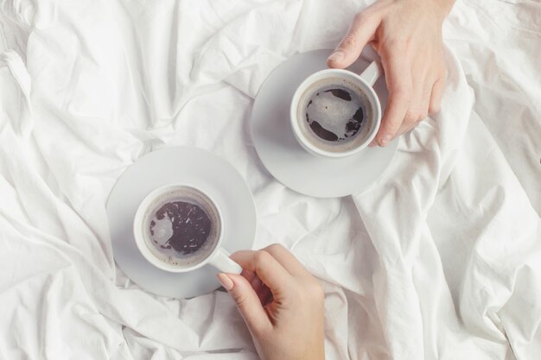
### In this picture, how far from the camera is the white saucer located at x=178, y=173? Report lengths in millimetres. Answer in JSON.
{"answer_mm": 909}

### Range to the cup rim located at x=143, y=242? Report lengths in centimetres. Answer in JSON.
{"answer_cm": 85.5}

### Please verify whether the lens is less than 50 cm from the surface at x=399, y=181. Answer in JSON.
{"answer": false}

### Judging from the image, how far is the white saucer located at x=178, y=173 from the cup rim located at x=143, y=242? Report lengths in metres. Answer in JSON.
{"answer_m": 0.088}

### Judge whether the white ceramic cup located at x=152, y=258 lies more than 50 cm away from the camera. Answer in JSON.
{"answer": true}

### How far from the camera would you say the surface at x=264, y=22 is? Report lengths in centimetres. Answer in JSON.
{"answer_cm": 92.7}

